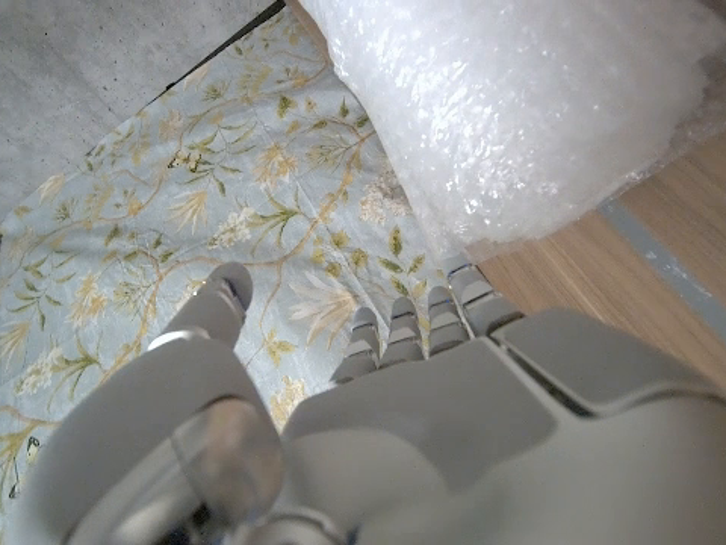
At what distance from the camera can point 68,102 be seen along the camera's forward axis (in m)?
0.804

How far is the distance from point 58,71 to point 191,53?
298 millimetres

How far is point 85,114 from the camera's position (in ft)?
2.753

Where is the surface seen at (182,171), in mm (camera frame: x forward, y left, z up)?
(704, 388, 197)

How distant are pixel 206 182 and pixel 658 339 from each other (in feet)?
2.347

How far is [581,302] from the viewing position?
341mm

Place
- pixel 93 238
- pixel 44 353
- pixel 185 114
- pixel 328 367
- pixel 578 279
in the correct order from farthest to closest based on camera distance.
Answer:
pixel 185 114, pixel 93 238, pixel 44 353, pixel 328 367, pixel 578 279

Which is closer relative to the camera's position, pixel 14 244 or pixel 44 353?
pixel 44 353

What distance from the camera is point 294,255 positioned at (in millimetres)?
560

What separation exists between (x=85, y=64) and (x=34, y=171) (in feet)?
1.078

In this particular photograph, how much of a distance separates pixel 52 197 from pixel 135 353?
51.4cm

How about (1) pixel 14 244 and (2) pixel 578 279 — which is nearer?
(2) pixel 578 279

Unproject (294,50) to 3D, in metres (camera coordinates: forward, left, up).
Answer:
(0.767, 0.158, 0.460)

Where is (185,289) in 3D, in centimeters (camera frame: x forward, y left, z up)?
(56.7, 31.0, -2.8)

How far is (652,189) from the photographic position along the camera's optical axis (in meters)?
0.219

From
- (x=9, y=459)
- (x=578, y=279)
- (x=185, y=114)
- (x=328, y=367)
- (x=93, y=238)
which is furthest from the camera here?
(x=185, y=114)

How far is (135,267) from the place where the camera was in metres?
0.617

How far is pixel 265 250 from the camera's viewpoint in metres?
0.574

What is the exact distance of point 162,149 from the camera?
0.741 metres

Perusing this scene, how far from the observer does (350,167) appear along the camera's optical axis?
0.610 metres

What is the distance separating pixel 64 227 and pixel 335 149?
641 mm

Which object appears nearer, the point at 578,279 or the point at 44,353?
the point at 578,279

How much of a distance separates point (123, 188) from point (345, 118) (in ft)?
1.700
